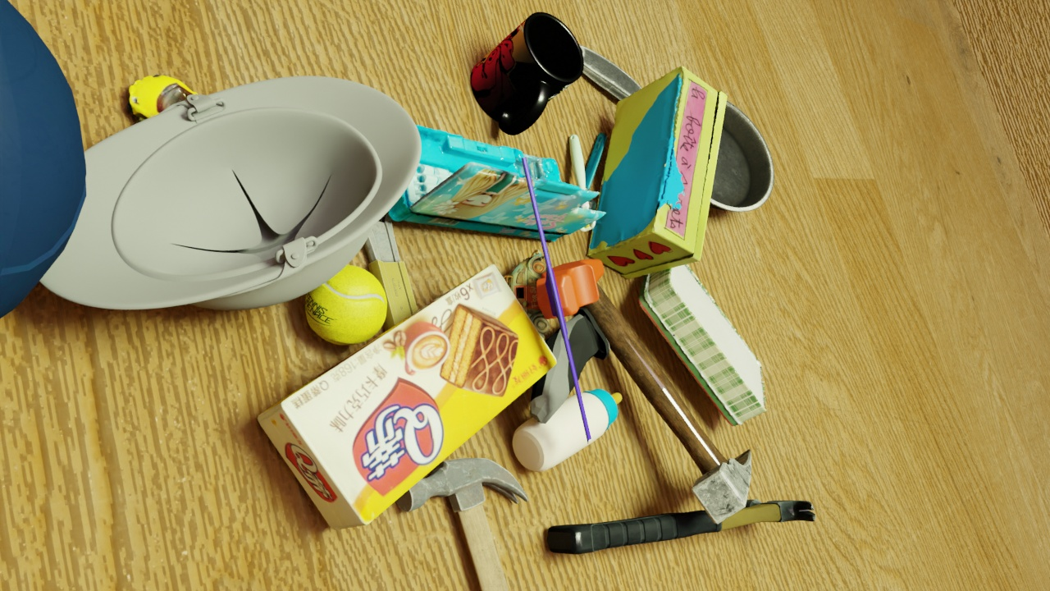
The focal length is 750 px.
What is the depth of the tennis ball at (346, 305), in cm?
61.7
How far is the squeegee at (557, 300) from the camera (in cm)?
72.1
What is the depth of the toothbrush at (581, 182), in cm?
86.6
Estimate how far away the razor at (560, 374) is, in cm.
73.8
